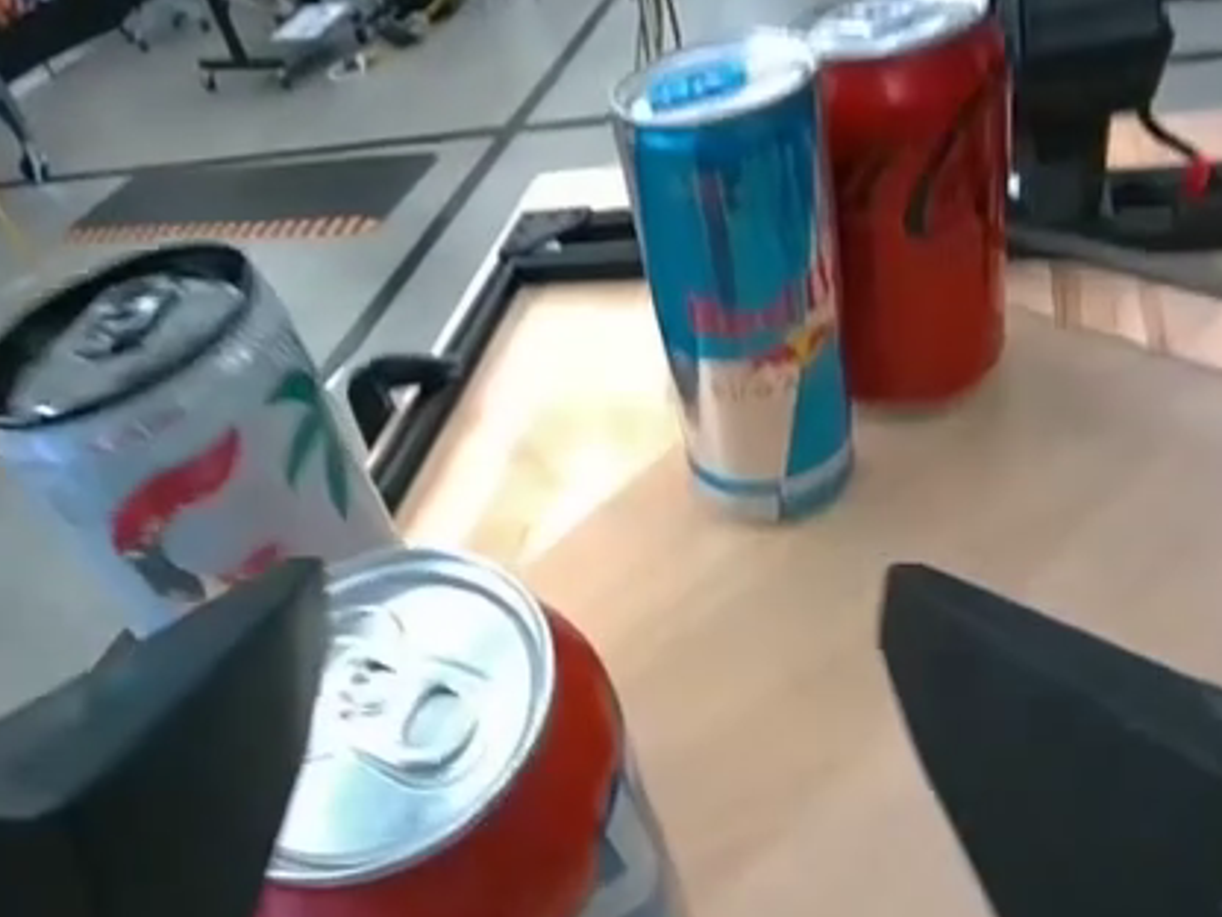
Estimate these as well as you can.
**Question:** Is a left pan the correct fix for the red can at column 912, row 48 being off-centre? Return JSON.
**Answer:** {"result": "no"}

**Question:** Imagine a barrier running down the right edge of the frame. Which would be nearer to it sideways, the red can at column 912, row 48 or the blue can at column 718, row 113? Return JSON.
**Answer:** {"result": "the red can"}

